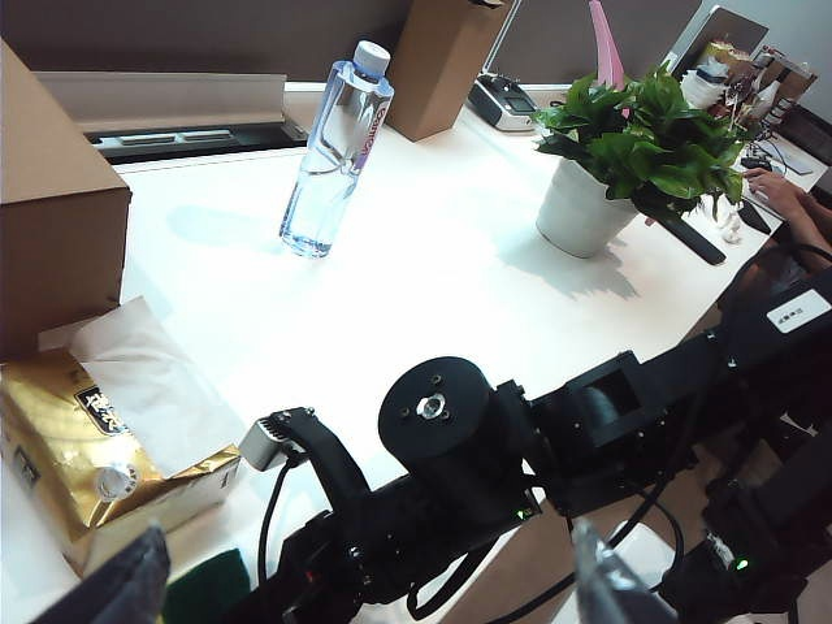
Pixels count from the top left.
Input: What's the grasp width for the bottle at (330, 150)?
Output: ~6.0cm
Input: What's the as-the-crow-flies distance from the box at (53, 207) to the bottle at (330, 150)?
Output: ~29.8cm
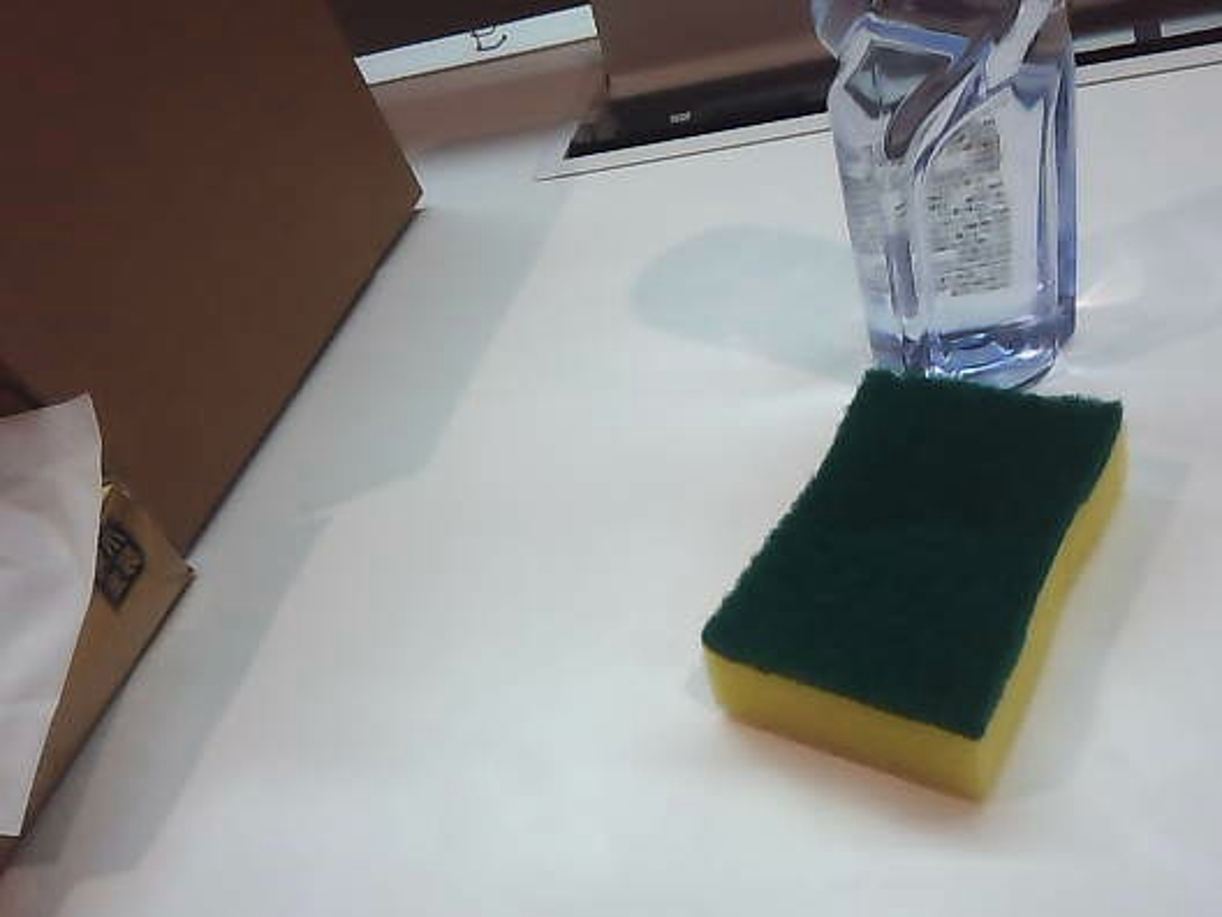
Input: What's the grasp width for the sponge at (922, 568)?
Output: ~7.0cm
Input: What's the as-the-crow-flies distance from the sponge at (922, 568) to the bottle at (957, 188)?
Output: ~9.9cm
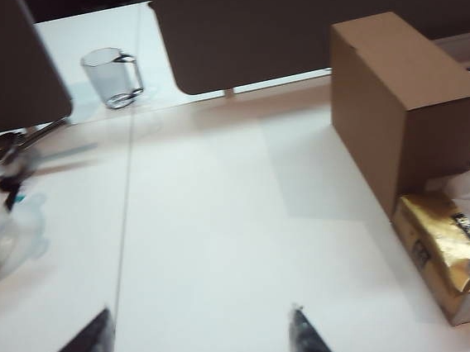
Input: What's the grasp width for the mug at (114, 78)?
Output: ~10.2cm
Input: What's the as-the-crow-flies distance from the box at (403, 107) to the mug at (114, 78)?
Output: ~57.1cm
